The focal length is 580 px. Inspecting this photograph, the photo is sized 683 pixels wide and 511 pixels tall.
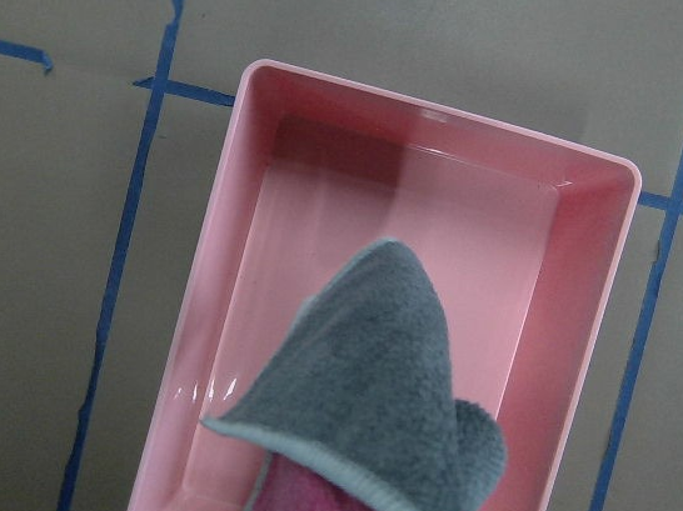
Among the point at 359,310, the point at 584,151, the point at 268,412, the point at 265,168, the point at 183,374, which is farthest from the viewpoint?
the point at 265,168

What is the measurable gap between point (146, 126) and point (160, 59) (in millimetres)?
52

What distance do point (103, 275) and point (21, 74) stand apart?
164mm

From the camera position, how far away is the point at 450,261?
0.444 meters

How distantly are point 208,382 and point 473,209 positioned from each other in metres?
0.243

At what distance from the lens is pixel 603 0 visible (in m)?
0.434

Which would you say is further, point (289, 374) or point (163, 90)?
point (163, 90)

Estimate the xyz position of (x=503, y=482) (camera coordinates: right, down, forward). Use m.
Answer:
(0.116, 0.163, 0.413)

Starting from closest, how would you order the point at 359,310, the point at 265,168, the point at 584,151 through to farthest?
1. the point at 359,310
2. the point at 584,151
3. the point at 265,168

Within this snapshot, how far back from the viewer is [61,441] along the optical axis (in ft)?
1.499

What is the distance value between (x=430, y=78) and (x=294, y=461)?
34.3cm

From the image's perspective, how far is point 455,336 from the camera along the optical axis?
1.467ft

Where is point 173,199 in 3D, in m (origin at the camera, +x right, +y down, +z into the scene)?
(-0.128, -0.043, 0.445)

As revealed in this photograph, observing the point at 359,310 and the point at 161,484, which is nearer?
the point at 359,310

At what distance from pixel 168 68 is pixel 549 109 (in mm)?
293

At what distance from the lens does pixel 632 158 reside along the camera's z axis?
17.34 inches

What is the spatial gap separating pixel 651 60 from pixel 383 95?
0.786 feet

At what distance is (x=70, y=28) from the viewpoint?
43.9cm

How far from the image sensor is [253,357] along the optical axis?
0.447m

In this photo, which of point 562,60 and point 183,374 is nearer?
point 183,374

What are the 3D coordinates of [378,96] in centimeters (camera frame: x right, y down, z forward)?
(2.2, -9.6, 34.6)

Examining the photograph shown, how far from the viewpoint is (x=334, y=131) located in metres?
0.438

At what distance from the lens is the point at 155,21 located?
43.8 centimetres
